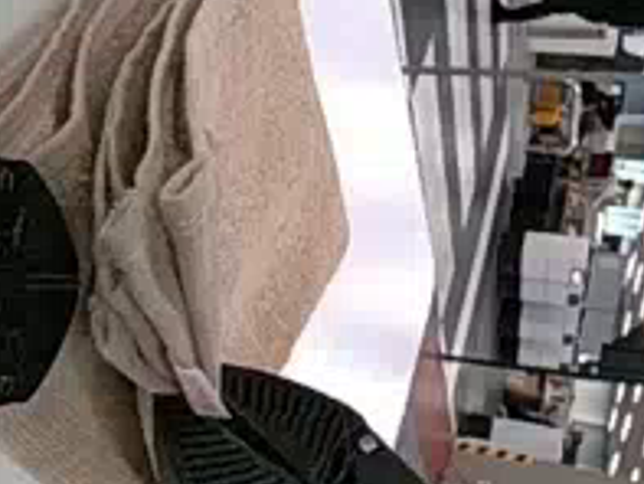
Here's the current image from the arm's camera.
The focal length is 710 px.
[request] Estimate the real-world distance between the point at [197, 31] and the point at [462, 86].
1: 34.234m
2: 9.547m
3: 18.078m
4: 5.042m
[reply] 4
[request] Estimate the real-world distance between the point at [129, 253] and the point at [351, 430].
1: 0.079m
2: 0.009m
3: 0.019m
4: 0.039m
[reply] 1
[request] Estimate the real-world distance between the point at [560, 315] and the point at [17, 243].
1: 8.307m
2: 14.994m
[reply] 1
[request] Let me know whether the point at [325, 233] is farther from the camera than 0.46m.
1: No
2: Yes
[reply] 1
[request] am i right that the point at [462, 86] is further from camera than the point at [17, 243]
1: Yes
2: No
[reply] 1
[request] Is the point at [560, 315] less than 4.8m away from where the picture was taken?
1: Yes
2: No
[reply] 2
